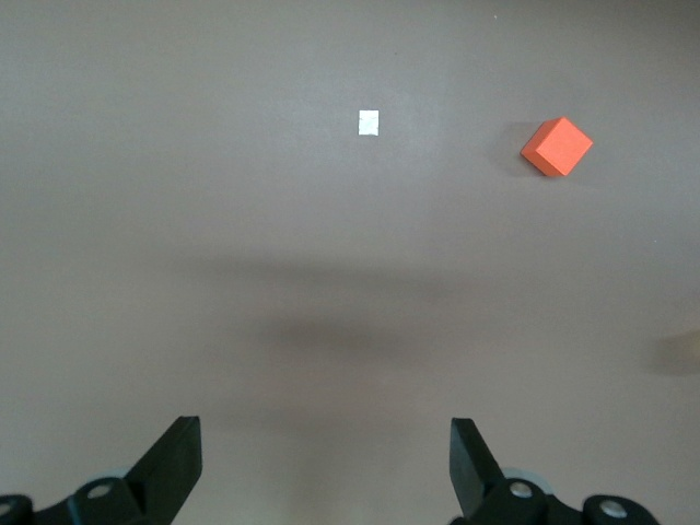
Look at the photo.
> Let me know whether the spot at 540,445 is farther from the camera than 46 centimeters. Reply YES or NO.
YES.
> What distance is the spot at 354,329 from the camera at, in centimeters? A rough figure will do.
58 centimeters.
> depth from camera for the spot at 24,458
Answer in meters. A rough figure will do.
0.61 meters.
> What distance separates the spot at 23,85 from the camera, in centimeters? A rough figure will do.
51 centimeters.
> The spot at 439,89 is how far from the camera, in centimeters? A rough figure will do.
52 centimeters.
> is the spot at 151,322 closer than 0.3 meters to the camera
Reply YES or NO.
NO.
